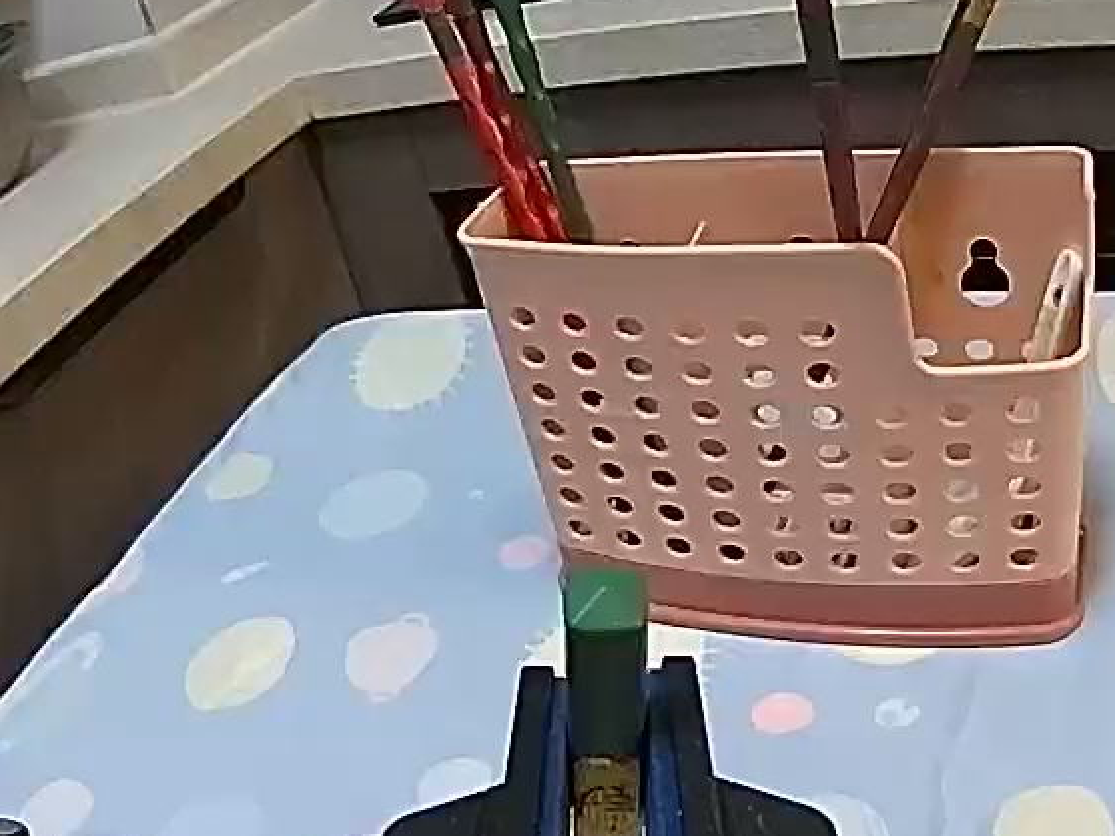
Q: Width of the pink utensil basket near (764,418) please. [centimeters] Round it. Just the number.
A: 18
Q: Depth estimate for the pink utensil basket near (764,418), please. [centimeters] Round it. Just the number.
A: 37
